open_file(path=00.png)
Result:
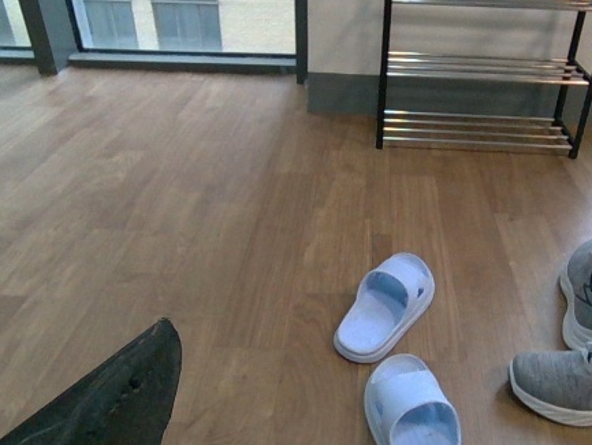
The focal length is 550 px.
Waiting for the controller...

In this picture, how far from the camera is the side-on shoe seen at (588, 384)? 63.6 cm
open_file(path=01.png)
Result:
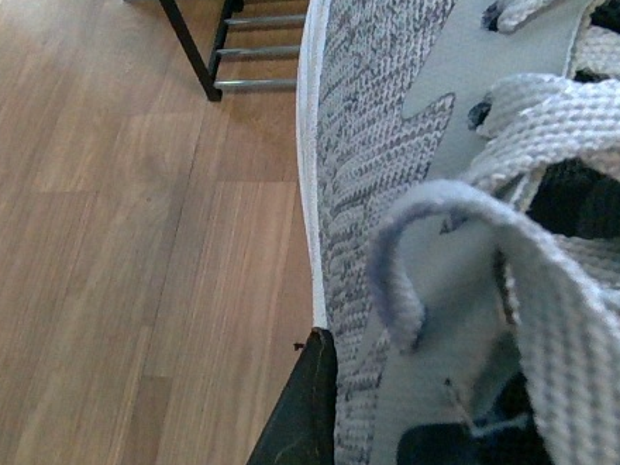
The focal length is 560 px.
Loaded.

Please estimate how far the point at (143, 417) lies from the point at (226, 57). 49.3 cm
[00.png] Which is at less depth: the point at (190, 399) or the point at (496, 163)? the point at (190, 399)
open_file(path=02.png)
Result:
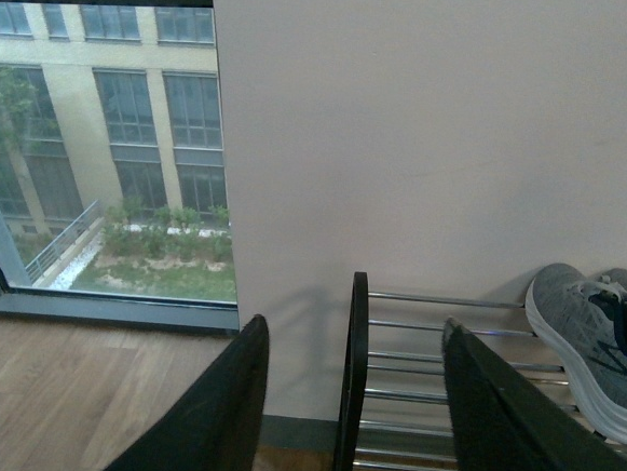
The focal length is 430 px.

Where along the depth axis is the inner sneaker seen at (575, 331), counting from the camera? 47.9 cm
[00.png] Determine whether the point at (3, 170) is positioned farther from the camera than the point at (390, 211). yes
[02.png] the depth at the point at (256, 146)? 53.5 cm
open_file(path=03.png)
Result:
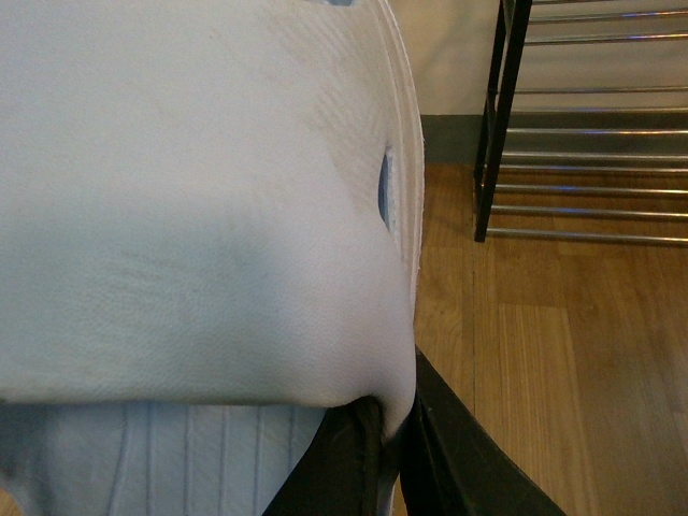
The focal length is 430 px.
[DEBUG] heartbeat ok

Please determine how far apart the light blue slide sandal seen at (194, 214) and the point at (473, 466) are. 5.6 cm
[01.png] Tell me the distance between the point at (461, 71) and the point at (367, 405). 4.6 cm
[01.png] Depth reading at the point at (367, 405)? 7.2 cm
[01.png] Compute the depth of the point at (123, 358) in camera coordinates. 61.5 cm
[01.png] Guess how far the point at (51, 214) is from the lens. 72.9 cm
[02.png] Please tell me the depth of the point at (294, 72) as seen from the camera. 48.3 cm
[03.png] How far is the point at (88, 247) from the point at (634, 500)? 60.6 cm
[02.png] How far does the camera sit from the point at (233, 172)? 55.8 cm
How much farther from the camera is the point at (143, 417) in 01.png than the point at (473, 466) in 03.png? 51.7 cm
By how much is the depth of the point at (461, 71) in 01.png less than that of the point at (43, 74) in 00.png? 186.2 cm
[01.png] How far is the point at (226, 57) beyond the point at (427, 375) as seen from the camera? 72.5 cm
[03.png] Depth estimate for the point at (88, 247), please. 6.1 cm
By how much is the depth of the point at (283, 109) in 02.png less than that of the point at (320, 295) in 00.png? 35.4 cm
